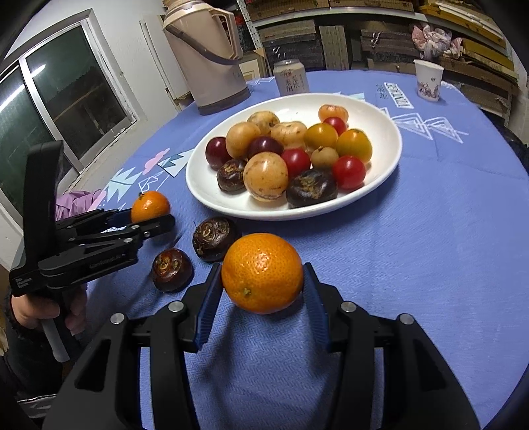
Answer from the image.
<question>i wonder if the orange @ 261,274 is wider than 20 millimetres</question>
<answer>yes</answer>
